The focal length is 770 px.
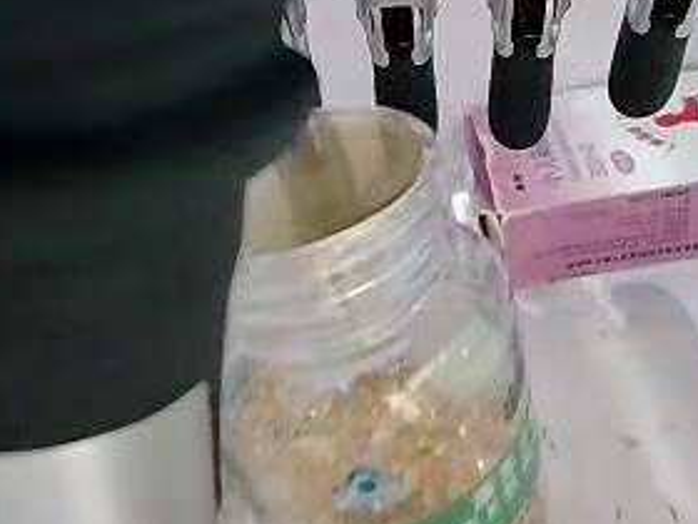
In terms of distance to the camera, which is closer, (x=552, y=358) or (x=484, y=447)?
(x=484, y=447)

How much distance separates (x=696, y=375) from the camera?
0.182m

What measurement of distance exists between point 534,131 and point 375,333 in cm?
7.0

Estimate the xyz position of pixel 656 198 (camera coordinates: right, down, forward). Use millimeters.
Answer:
(86, -18, 207)

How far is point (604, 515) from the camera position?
15.9 centimetres

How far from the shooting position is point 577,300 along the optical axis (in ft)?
0.704

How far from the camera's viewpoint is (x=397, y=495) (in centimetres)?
11.5

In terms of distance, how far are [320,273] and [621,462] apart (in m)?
0.105

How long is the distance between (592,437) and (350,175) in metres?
0.098

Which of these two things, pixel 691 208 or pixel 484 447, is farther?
pixel 691 208

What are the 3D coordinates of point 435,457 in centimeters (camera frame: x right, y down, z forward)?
(1.3, 3.0, 11.4)

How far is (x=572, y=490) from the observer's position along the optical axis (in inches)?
6.55

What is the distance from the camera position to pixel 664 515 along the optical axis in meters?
0.155

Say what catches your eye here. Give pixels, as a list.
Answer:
- clear medicine bottle (395, 422)

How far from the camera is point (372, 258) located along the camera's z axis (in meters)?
0.101

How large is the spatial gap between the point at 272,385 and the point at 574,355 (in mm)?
114

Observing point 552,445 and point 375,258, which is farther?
point 552,445

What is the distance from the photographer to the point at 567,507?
0.163 m
